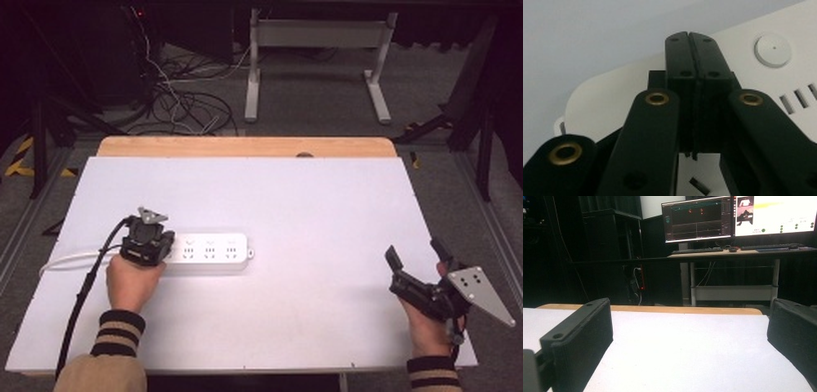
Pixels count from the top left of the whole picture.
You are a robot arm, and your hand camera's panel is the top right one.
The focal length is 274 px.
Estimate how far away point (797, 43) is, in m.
0.116
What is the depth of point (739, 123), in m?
0.069
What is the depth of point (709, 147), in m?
0.086
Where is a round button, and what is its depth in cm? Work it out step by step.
Position in the image: (772, 50)
Opposite edges: (754, 50), (791, 50)
Size in the image = 791 - 754 = 37 px
Actual size: about 1.5 cm
Distance = focal length * actual size / size in the image = 274 * 1.5 / 37 = 11.1 cm
